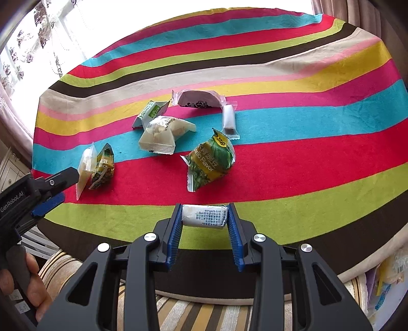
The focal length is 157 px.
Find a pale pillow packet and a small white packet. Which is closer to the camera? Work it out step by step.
Pale pillow packet: at (163, 135), depth ~ 17.7 cm
Small white packet: at (205, 216), depth ~ 11.0 cm
Compare the depths: 11.0 < 17.7
Answer: small white packet
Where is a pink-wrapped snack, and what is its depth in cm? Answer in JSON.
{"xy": [197, 99], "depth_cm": 21.9}
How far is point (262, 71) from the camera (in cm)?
26.9
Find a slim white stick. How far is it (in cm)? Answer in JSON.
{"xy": [228, 117], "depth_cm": 18.8}
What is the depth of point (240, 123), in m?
0.198
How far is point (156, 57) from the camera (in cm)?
35.0
